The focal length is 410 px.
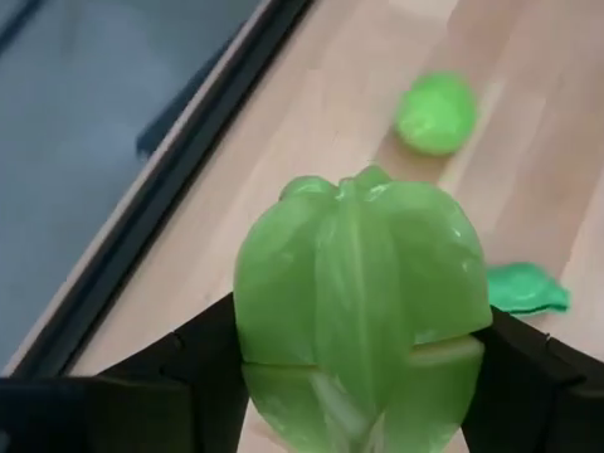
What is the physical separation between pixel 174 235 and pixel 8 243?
1120mm

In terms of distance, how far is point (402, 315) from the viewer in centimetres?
7.2

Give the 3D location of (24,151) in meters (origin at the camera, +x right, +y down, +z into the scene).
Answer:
(-0.830, -0.223, 1.232)

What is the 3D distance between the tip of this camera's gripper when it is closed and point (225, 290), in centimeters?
16.4

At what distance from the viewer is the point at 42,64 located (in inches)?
52.58

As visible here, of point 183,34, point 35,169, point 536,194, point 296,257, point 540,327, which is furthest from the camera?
point 183,34

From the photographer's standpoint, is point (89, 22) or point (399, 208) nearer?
point (399, 208)

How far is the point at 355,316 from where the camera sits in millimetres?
66

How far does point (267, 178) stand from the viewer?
0.927ft

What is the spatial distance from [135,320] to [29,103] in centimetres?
135.1

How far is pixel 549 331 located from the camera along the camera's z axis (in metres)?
0.241

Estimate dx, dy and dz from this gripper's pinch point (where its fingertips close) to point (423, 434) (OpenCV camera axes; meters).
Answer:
(0.012, 0.022, -0.028)

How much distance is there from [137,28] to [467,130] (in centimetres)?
141.0

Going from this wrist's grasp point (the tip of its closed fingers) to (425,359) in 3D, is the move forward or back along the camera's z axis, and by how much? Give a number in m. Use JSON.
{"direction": "back", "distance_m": 0.035}

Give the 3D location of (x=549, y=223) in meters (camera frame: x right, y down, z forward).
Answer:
(0.162, -0.002, 0.262)

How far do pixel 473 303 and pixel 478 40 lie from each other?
29.4cm

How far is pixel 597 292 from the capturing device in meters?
0.247

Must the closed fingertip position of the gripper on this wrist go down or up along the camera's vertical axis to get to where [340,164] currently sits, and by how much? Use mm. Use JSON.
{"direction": "up", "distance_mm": 63}

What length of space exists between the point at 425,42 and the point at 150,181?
227 mm

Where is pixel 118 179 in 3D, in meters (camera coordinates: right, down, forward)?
(-0.523, -0.134, 1.176)

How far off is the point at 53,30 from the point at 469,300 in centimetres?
169.7

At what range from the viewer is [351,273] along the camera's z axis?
0.067m

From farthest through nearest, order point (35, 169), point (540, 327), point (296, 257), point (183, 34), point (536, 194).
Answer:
1. point (183, 34)
2. point (35, 169)
3. point (536, 194)
4. point (540, 327)
5. point (296, 257)

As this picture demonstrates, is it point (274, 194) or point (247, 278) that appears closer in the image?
point (247, 278)

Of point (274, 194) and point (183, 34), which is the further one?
point (183, 34)

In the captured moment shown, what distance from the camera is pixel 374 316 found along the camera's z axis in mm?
67

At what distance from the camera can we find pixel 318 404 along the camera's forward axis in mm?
75
